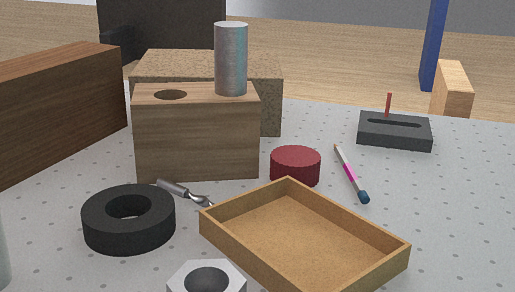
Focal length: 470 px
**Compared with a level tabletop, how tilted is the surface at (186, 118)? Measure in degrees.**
90

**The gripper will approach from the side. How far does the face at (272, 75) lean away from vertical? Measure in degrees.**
88

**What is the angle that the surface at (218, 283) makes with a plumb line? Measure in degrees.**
0

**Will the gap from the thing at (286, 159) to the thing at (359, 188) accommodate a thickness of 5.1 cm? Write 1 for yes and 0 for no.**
0

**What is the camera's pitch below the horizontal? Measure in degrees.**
25

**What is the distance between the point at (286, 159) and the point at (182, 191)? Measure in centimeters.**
9.1

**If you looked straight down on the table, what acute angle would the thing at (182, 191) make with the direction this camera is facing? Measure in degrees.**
54

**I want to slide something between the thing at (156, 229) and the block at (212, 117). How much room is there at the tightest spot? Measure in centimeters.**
3.1

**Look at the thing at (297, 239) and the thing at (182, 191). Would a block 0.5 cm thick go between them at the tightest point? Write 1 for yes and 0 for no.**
1

